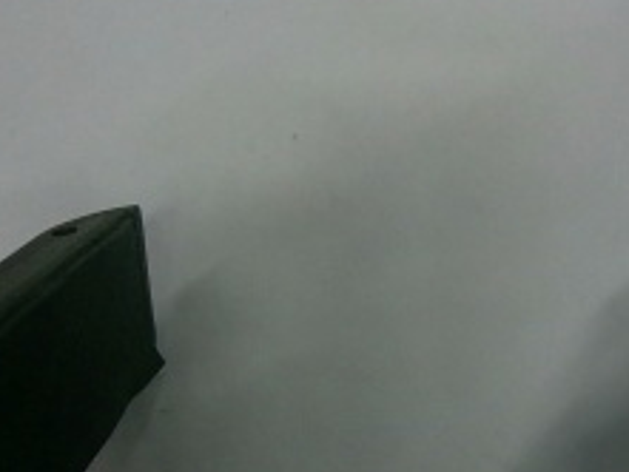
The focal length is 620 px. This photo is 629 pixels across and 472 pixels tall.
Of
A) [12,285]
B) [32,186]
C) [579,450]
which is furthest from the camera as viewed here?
[32,186]

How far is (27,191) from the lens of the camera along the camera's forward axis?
4.52 inches

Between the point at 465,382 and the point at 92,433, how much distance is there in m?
0.054

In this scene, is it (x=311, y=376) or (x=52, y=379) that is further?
(x=311, y=376)

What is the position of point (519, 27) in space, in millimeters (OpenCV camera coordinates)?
(44, -45, 125)

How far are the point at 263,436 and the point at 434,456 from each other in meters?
0.026

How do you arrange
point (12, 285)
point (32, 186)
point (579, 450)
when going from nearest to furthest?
point (12, 285) < point (579, 450) < point (32, 186)

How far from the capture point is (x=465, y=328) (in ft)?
0.333

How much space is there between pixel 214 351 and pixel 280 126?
0.141 feet

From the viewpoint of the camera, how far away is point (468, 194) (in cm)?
11.1

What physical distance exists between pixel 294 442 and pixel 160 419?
20 mm

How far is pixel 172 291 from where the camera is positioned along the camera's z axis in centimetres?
10.7

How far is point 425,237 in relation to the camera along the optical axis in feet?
0.354

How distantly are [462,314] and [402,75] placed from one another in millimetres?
50

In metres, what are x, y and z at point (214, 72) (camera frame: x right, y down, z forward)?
(-0.019, -0.032, 0.123)

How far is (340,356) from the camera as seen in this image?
0.101 m

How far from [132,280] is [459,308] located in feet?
0.169

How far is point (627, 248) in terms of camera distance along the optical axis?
105 mm

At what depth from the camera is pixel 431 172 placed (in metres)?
0.113

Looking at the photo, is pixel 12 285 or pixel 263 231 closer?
pixel 12 285

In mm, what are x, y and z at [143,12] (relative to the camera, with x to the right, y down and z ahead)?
(-34, -46, 130)

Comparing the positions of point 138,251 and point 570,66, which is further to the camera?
point 570,66

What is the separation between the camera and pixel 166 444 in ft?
0.319
